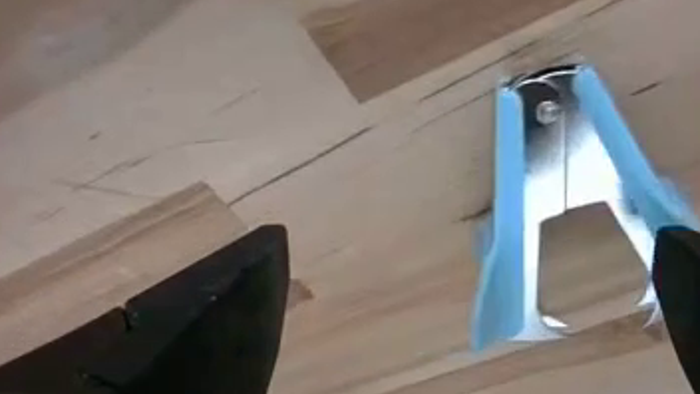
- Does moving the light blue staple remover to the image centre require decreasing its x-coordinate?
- Yes.
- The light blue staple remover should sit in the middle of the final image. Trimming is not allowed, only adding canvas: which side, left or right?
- Right.
